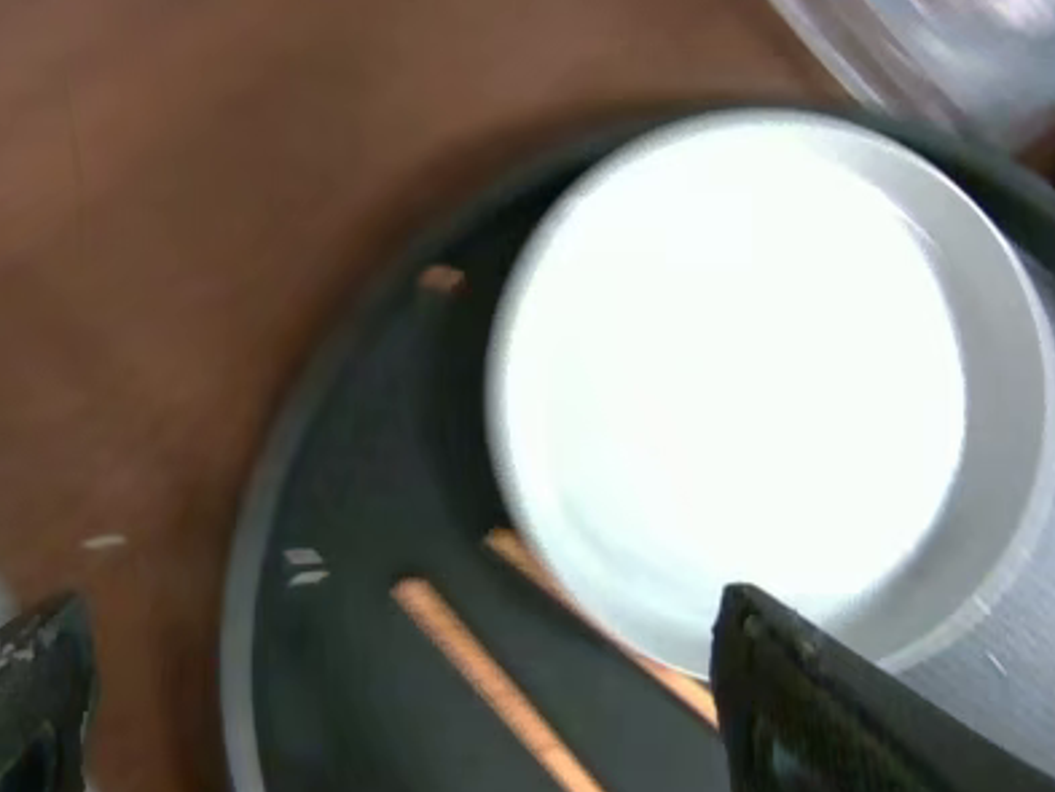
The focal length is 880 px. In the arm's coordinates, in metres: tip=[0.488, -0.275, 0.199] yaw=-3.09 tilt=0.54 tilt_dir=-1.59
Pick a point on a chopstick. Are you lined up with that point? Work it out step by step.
Chopstick: pixel (506, 543)
Going straight down, the gripper lands at: (381, 477)
Offset right in the picture: about 0.043 m
Offset up in the picture: about -0.022 m
Picture right, in the arm's axes = (cos(yaw), sin(yaw)) = (cos(-3.09), sin(-3.09)) = (-0.999, -0.052)
Picture up, in the arm's axes = (-sin(yaw), cos(yaw)) = (0.052, -0.999)
Move = offset right * picture right + offset up * picture up = 0.043 * (-0.999, -0.052) + (-0.022) * (0.052, -0.999) = (-0.044, 0.020) m
New position = tip + move = (0.488, -0.275) + (-0.044, 0.020) = (0.444, -0.255) m
Distance to move = sqrt((-0.044)^2 + 0.020^2) = 0.048 m
Lined up (within 0.02 m)? 0.048 >= 0.02, so no
